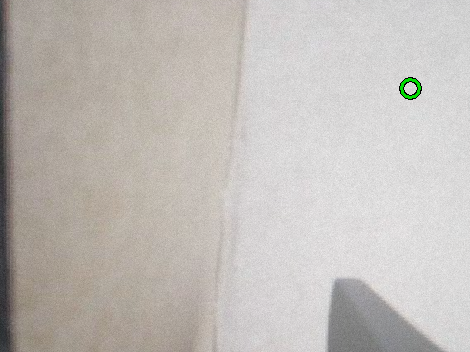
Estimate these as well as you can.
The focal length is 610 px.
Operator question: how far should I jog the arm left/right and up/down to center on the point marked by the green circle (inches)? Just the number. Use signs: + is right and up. (2.2, 1.2)
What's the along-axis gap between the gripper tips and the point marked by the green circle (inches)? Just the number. 2.8
